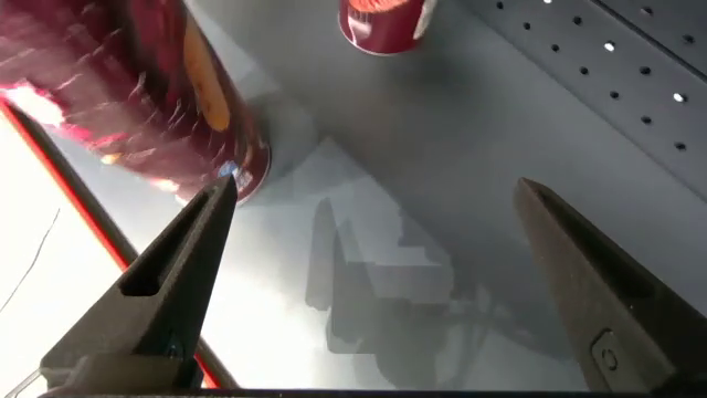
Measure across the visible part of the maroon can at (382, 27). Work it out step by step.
True span: about 6.0 cm
Endpoints: (340, 27), (426, 27)
Span in pixels = 426 - 340 = 86 px
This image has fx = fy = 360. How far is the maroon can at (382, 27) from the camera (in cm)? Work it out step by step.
Depth = focal length * true span / span in pixels = 360 * 6.0 / 86 = 25.1 cm
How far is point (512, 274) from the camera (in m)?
0.235
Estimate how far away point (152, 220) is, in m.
0.228
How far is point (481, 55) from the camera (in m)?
0.288
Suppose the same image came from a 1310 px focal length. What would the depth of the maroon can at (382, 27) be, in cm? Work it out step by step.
Depth = focal length * true span / span in pixels = 1310 * 6.0 / 86 = 91.4 cm
